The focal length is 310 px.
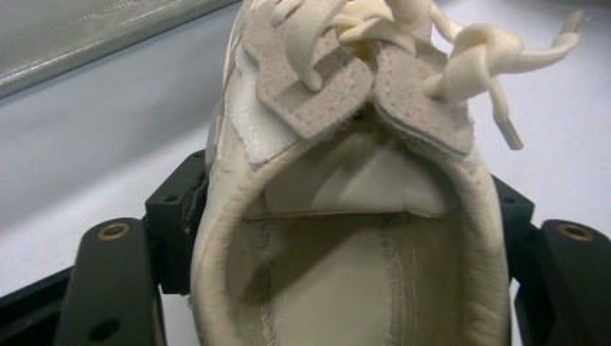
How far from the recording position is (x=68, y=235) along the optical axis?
0.127 meters

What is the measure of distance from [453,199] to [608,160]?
0.521ft

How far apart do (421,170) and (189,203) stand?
5.6cm

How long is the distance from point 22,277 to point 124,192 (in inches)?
1.84

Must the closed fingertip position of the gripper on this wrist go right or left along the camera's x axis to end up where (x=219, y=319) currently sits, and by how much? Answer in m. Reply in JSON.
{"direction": "left", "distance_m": 0.023}

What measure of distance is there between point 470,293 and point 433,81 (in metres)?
0.045

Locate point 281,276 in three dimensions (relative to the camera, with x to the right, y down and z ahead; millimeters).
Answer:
(-7, 31, 94)

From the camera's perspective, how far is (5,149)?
5.37 inches

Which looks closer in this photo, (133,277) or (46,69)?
(133,277)

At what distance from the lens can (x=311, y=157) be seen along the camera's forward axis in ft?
0.236

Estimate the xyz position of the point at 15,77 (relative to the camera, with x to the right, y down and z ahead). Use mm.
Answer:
(-133, -44, 142)

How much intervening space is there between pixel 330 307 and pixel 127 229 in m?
0.059

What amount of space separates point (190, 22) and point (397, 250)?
16.0cm

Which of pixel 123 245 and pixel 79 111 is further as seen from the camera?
pixel 79 111

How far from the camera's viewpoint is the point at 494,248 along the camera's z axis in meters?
0.063

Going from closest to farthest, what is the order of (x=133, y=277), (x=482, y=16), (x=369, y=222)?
(x=133, y=277) < (x=369, y=222) < (x=482, y=16)

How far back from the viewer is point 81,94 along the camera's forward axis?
0.489ft

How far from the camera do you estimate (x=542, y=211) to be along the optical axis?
0.491 feet

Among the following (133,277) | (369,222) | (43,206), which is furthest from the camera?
(43,206)

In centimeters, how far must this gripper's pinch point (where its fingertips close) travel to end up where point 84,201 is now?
10.3

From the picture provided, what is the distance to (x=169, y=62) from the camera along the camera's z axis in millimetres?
160

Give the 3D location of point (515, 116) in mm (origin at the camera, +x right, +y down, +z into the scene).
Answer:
(114, -31, 169)

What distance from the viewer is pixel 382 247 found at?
0.305ft

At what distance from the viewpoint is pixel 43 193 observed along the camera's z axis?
0.132 meters

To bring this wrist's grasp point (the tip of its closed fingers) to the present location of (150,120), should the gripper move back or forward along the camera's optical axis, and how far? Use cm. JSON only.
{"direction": "forward", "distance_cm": 4.0}

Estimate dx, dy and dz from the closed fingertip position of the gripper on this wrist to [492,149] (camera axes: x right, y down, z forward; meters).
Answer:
(0.091, -0.008, 0.052)

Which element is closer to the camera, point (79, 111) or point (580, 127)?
point (79, 111)
